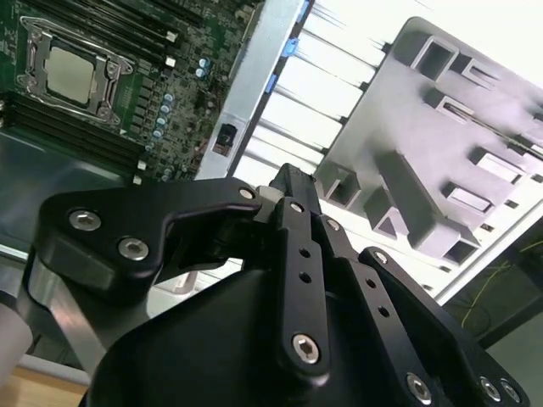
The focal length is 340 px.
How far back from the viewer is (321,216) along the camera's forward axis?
0.131 m

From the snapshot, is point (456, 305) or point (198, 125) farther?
point (456, 305)

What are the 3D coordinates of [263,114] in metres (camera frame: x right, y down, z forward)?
(-0.007, -0.092, 0.356)

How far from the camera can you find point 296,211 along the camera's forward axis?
12.2 centimetres

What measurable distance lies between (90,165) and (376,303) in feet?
1.224

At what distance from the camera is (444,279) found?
1.551ft

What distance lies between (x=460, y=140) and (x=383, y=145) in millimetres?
81

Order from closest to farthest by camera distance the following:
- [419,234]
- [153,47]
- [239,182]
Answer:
1. [239,182]
2. [419,234]
3. [153,47]

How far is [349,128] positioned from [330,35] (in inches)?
3.68

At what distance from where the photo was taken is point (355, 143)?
0.364 meters

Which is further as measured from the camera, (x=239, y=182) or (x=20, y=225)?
(x=20, y=225)

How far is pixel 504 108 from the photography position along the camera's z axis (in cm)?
33.7

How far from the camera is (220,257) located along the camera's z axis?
4.41 inches

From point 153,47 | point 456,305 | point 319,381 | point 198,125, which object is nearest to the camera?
point 319,381

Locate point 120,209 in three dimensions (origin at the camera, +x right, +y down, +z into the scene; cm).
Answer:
(-3.7, 0.2, 8.2)

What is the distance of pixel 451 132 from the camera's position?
1.154 feet

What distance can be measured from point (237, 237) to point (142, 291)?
0.044 meters

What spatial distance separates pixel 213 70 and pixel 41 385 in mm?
1104

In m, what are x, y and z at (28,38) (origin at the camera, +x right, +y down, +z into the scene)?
(-0.220, -0.148, 0.303)

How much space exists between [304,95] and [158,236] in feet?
0.969

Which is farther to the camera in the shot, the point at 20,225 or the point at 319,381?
the point at 20,225

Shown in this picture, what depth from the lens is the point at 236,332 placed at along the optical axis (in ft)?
0.231

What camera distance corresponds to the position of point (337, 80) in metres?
0.335
